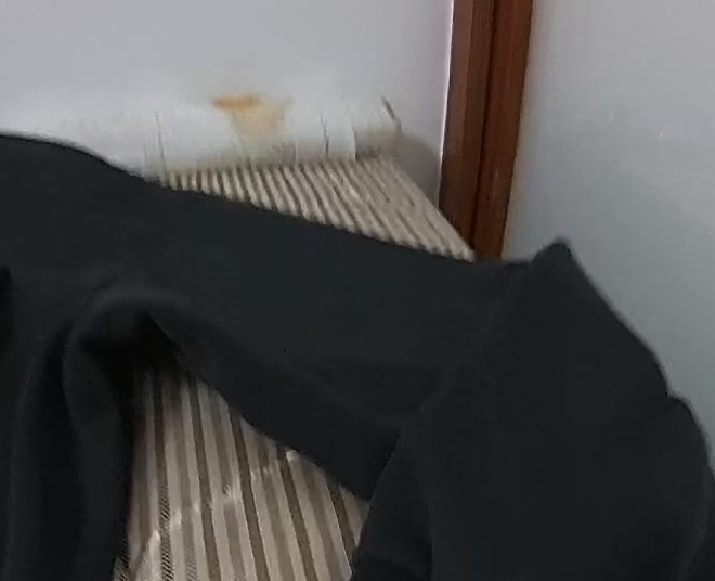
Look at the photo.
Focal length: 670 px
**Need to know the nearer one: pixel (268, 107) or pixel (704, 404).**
pixel (704, 404)

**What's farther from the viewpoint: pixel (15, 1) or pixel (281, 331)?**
pixel (15, 1)

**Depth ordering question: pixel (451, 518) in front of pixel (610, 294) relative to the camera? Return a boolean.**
true

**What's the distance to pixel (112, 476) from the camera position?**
8.9 inches

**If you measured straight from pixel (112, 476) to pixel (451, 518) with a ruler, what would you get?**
4.8 inches

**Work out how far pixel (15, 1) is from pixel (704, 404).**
22.7 inches

